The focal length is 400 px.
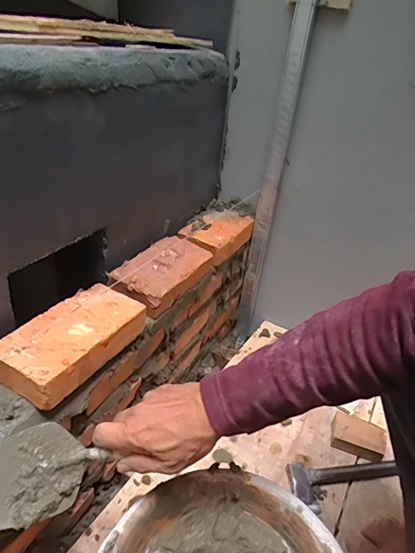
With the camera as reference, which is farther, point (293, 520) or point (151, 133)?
point (151, 133)

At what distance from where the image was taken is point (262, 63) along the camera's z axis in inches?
28.83

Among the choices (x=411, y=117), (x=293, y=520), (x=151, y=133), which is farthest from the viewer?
(x=411, y=117)

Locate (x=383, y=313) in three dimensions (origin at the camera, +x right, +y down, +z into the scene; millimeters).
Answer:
(149, 31, 338)

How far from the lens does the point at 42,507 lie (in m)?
0.400

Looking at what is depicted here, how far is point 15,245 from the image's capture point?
0.468 metres

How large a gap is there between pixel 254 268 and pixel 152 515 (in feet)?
1.958

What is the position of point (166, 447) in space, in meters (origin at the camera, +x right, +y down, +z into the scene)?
(-0.040, 0.166, 0.386)

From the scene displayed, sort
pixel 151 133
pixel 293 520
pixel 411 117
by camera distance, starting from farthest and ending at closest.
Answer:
pixel 411 117 → pixel 151 133 → pixel 293 520

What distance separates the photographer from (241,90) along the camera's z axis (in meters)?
0.783

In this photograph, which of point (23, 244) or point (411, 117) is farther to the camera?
point (411, 117)

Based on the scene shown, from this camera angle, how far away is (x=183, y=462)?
15.34 inches

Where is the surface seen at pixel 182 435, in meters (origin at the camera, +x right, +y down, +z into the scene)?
(-0.024, 0.154, 0.385)

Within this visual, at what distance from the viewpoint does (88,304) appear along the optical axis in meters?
0.550

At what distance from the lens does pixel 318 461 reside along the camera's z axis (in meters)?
0.679

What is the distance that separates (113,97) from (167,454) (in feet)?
1.454

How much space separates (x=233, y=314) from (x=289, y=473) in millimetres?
435

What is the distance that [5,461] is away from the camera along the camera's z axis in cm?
39.9

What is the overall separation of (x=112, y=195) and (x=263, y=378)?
14.26 inches

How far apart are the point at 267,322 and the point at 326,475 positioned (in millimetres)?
407

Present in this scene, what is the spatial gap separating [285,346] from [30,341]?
0.302m

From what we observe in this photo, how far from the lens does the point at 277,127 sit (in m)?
0.769
